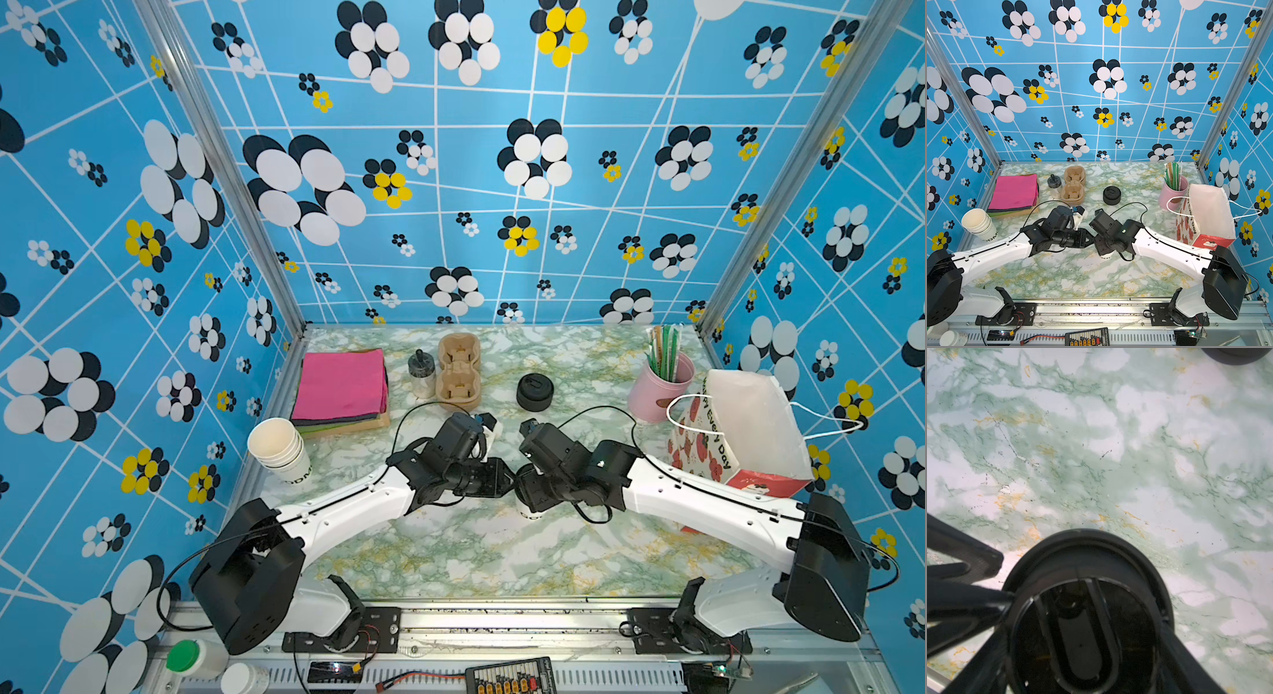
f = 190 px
How far do the fingertips need to slide left or right to match up with the black sip lid at (1085, 563)? Report lengths in centimetres.
0.4 cm right

Seen from my wrist camera, is the black sip lid at (1085, 563) above or below my line, and how far? Report lengths in centimetres.
3.5 cm up

